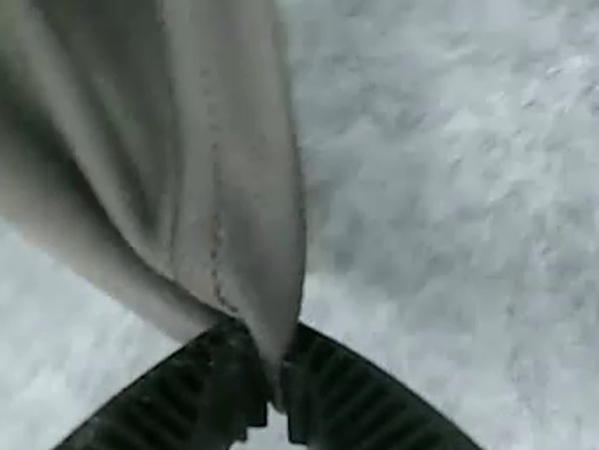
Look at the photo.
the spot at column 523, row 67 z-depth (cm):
13.1
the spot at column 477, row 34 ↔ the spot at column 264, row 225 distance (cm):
4.8
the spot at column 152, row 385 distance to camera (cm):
11.3
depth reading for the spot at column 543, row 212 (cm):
14.4
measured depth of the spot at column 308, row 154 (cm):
14.1
